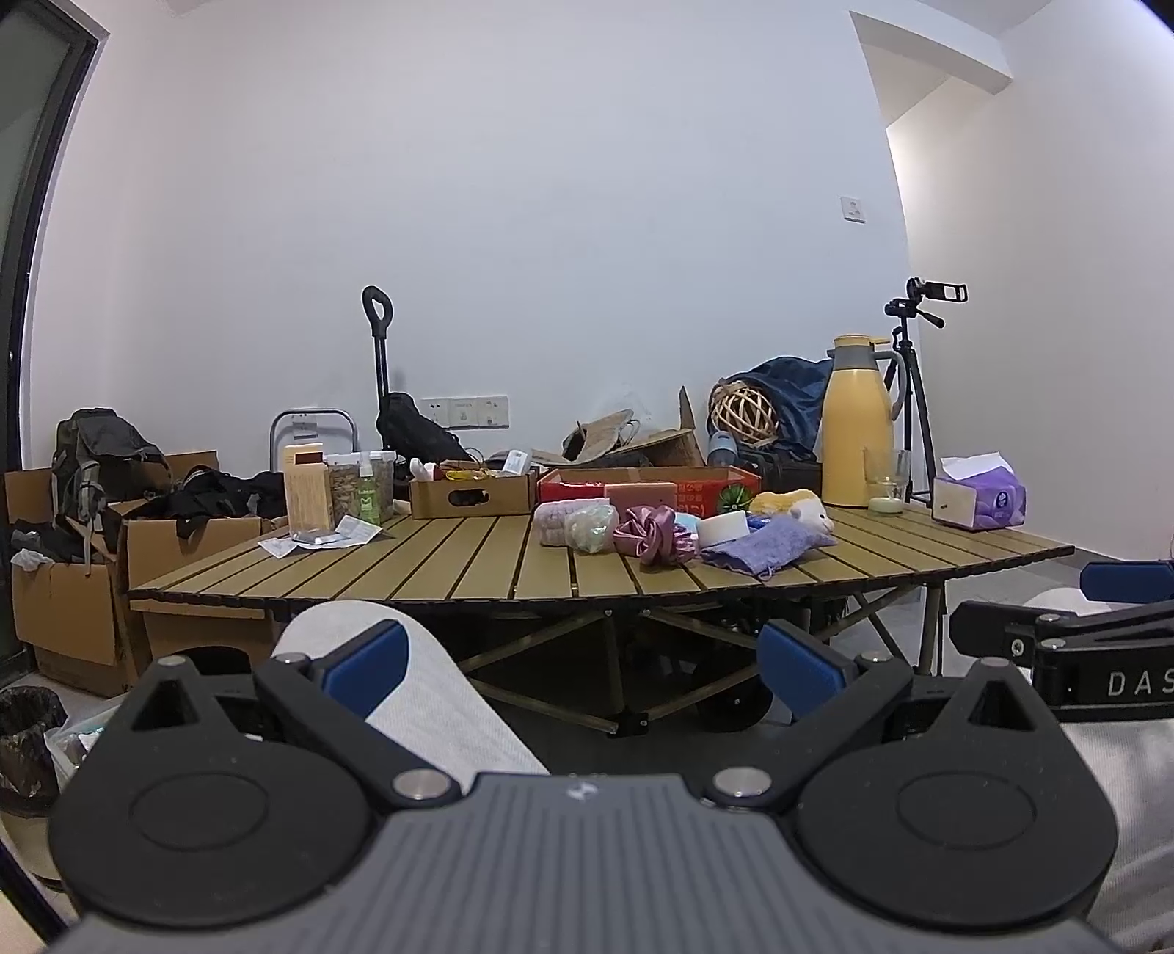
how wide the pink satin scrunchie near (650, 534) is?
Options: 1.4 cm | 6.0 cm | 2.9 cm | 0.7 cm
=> 6.0 cm
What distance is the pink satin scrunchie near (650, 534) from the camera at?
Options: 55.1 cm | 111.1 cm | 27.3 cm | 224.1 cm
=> 55.1 cm
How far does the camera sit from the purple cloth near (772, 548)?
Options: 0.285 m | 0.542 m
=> 0.542 m
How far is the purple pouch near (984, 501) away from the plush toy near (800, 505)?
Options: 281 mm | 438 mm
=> 281 mm
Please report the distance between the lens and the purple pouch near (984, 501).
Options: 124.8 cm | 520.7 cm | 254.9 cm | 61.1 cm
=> 61.1 cm
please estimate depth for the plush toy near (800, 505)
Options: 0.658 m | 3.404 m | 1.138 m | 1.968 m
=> 0.658 m
